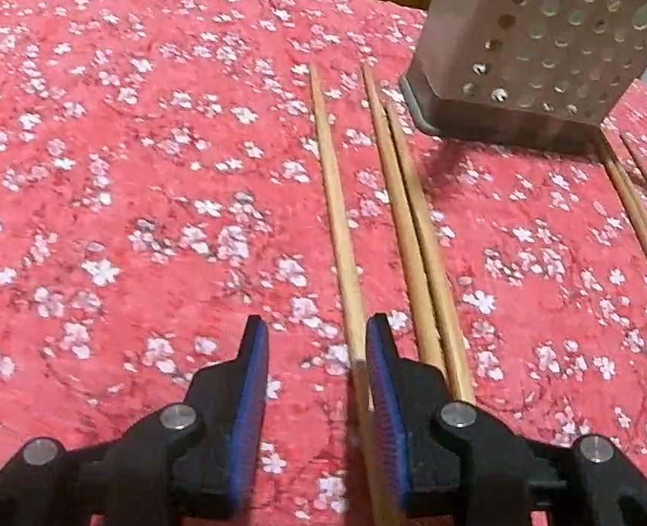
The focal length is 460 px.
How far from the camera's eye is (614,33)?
184mm

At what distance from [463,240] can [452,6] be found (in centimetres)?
11.4

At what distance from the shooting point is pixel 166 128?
198mm

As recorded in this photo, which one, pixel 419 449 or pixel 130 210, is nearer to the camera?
pixel 419 449

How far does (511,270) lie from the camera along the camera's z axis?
193 millimetres

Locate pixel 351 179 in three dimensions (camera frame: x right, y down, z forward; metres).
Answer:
(0.013, -0.037, 0.205)

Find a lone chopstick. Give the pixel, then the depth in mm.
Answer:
(342, 237), 180 mm

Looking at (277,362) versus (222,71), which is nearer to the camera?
(277,362)

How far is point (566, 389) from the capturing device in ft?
0.539

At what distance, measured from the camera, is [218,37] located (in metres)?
0.250

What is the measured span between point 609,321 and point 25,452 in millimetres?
225

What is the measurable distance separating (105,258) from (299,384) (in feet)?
0.270

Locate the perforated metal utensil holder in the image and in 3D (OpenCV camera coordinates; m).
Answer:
(553, 28), at (0.113, -0.111, 0.182)

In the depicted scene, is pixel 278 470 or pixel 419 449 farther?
pixel 278 470

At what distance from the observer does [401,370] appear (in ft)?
0.322

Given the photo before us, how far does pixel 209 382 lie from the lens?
0.094 m

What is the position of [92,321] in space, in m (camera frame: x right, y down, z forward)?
(-0.078, 0.021, 0.142)

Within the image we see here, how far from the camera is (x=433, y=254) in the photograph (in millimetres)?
183

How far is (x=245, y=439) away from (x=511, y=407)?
0.114 m
